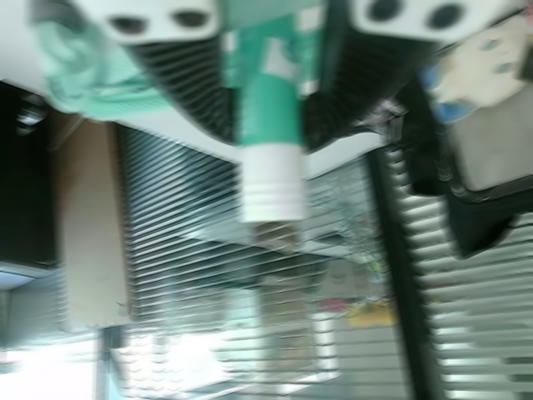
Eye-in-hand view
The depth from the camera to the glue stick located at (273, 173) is 12.2 centimeters.
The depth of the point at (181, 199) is 101.2 centimeters.
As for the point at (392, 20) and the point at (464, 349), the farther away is the point at (464, 349).
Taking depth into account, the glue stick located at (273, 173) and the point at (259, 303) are 71.9 centimeters apart.
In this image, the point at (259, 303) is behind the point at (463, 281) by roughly 23.0 centimeters.
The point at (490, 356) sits 53.3 centimeters from the camera.
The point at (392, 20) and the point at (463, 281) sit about 59.8 centimeters from each other.
